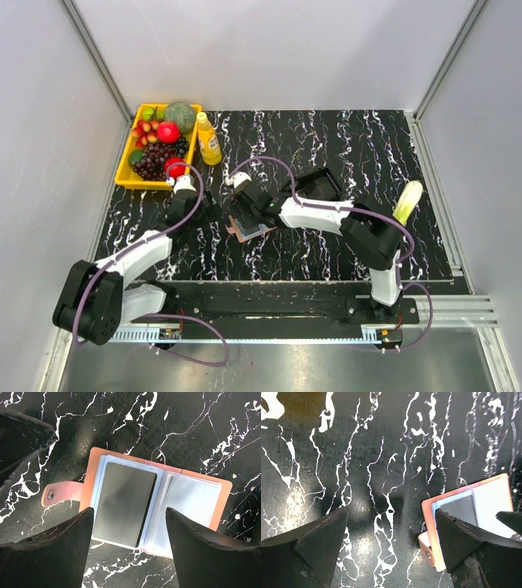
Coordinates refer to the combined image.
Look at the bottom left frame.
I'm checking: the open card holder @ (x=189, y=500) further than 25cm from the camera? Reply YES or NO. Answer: NO
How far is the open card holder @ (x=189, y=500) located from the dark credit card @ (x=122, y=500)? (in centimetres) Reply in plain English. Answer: They're about 7.3cm apart.
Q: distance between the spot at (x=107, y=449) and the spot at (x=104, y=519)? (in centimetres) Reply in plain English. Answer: About 7.7cm apart.
